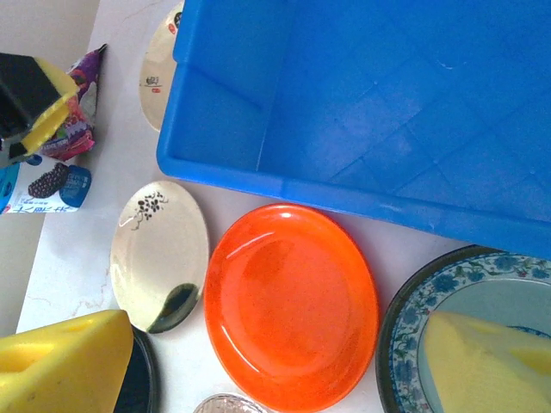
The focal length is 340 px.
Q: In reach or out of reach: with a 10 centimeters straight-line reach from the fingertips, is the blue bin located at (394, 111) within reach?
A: no
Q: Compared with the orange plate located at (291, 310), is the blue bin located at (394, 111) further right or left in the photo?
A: right
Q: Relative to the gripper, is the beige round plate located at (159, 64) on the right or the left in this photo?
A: left
